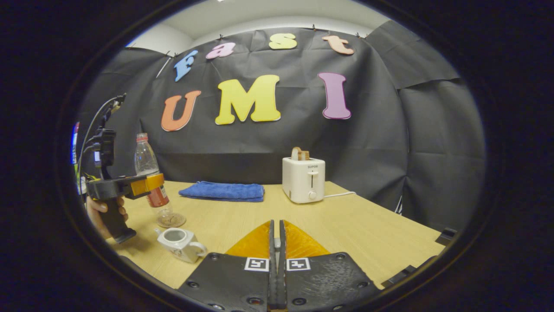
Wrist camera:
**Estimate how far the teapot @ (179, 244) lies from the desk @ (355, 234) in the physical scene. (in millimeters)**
353 mm

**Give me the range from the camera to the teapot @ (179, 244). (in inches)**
5.9 in

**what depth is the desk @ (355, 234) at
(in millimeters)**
264 mm

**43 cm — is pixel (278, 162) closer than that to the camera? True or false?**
False

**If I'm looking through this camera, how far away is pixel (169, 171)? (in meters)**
0.747 m

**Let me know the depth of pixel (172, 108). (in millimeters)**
679 mm

